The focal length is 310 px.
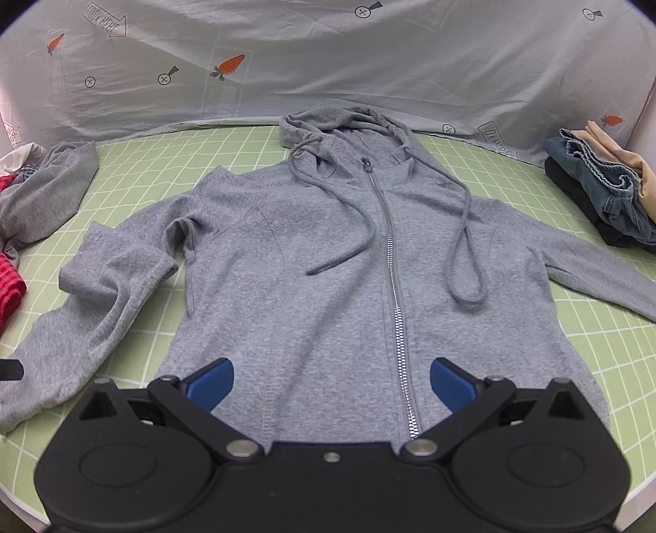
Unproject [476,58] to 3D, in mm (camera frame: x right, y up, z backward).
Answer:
(275, 439, -424)

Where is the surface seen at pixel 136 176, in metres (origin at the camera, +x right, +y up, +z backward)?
(-0.315, 0.171, -0.389)

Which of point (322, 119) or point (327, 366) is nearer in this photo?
point (327, 366)

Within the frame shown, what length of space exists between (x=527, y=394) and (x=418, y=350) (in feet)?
0.470

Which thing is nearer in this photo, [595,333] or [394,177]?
[595,333]

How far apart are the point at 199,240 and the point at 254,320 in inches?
4.53

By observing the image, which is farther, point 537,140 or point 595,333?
point 537,140

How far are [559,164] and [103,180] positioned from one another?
0.820m

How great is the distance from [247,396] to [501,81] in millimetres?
665

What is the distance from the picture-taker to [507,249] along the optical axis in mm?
298

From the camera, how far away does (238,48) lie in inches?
16.70

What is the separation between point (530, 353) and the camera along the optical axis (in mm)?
218

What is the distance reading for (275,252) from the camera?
28.2 centimetres

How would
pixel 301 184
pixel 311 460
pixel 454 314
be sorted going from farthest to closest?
pixel 301 184 → pixel 454 314 → pixel 311 460

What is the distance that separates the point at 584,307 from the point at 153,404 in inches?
15.87

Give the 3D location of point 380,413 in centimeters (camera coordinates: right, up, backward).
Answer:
(2.9, -8.2, -17.9)

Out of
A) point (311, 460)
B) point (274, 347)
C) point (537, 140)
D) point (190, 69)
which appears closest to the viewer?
point (311, 460)

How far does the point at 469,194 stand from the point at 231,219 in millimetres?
278

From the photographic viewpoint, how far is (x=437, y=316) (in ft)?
0.780

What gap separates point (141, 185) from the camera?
14.61 inches

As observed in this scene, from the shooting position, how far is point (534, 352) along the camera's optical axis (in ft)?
0.719

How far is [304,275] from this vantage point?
262mm

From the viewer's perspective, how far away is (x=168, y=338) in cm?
22.0
